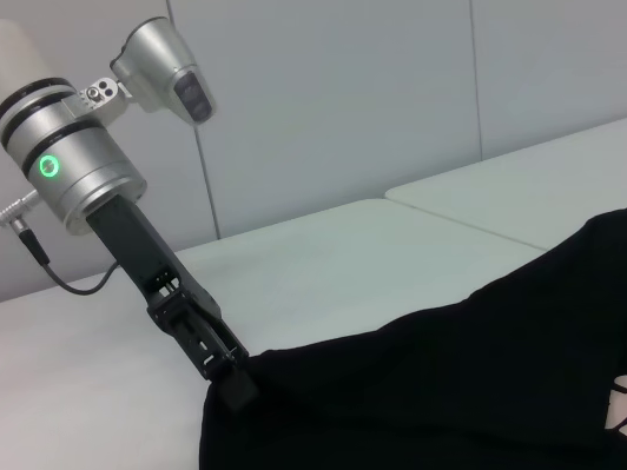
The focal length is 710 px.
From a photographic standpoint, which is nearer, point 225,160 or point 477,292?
point 477,292

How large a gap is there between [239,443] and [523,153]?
0.708 m

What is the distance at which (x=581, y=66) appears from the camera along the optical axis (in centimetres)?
104.3

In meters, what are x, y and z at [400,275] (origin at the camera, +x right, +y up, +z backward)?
(0.080, -0.037, -0.653)

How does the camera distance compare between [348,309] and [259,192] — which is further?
[259,192]

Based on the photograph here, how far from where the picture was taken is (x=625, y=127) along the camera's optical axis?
3.450 feet

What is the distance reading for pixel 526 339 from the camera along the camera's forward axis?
49.3 centimetres

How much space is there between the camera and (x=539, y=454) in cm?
37.9

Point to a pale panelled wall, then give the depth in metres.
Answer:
(433,74), 0.943 metres

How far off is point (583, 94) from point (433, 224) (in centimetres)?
44.4

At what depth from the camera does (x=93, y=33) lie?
0.758m

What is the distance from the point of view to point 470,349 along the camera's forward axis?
491 mm

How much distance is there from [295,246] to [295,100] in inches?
7.84

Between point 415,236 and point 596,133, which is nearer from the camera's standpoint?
point 415,236

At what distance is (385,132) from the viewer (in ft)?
3.066

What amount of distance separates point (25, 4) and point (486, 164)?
59.5cm

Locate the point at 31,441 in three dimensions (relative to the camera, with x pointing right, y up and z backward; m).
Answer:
(-0.187, -0.137, -0.489)

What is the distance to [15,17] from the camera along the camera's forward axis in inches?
28.54
